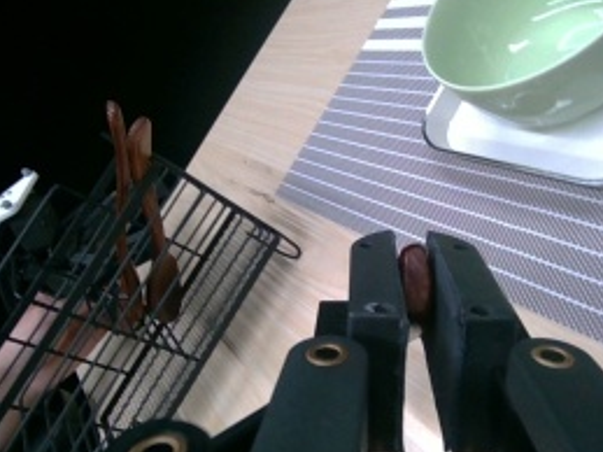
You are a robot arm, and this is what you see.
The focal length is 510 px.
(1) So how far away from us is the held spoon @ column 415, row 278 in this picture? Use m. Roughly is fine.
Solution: 0.10 meters.
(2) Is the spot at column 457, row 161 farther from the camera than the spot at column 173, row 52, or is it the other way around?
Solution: The spot at column 173, row 52.
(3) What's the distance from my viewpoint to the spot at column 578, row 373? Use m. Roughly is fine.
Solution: 0.06 meters.
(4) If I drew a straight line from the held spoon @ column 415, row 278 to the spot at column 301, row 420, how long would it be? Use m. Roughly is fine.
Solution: 0.05 meters.
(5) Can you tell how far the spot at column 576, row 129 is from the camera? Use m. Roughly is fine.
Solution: 0.26 meters.
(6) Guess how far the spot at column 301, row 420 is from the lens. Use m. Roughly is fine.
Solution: 0.06 meters.
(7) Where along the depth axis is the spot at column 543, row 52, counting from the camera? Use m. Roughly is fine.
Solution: 0.28 meters.
